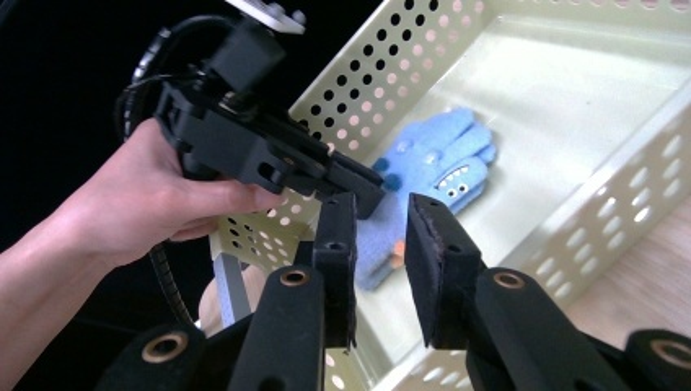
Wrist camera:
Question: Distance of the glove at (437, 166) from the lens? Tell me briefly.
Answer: Roughly 230 mm.

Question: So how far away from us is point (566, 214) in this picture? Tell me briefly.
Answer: About 107 mm from the camera.

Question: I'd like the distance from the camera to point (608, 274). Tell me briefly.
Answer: Around 162 mm.

